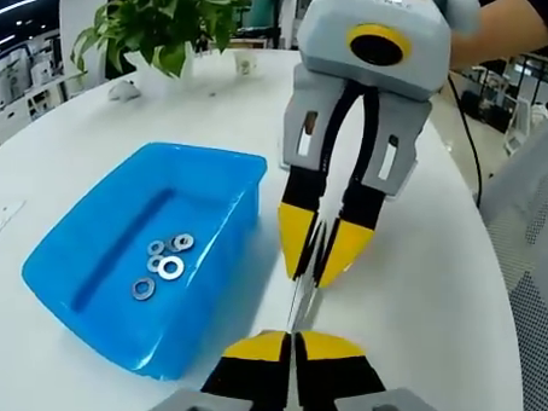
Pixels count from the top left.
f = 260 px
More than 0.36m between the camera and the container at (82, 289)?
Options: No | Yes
No
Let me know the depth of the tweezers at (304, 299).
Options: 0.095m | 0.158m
0.158m
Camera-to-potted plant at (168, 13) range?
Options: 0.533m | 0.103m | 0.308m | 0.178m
0.308m
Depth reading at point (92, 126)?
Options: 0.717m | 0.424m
0.424m
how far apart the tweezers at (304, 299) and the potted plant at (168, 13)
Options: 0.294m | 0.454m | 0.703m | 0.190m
0.454m
